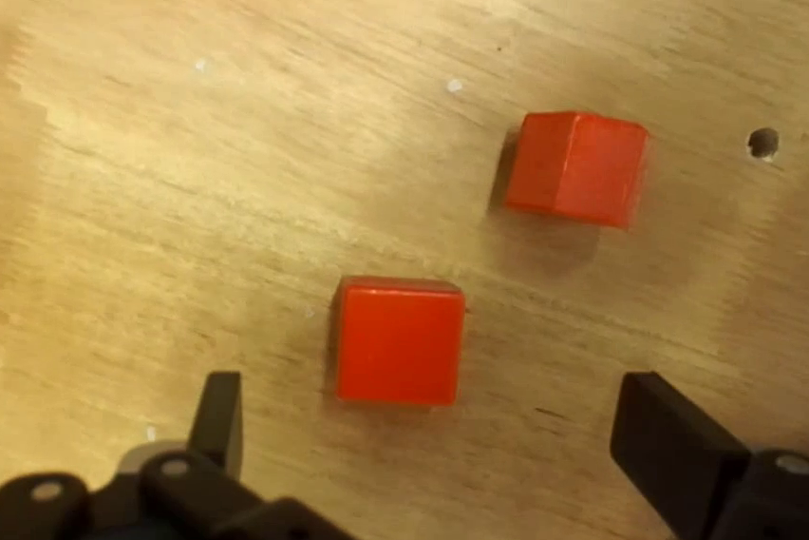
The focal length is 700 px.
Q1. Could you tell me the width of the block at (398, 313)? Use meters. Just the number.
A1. 0.038

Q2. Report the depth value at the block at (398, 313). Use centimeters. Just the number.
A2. 21.4

